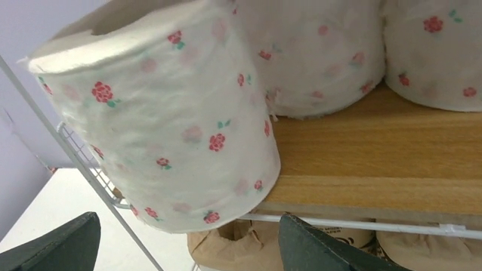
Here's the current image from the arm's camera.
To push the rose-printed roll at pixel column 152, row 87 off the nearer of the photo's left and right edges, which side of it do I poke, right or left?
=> right
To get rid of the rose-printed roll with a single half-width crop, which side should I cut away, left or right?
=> left
